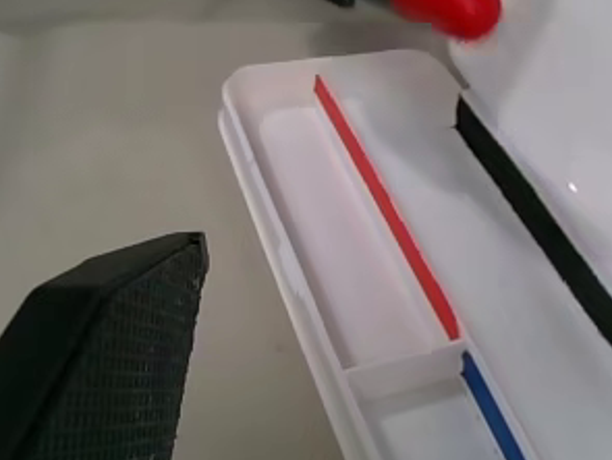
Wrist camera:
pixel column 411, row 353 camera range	24.6 centimetres.
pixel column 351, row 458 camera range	22.9 centimetres.
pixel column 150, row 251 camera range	9.4 centimetres.
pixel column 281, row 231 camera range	28.2 centimetres.
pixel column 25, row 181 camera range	30.5 centimetres.
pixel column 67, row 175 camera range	30.8 centimetres.
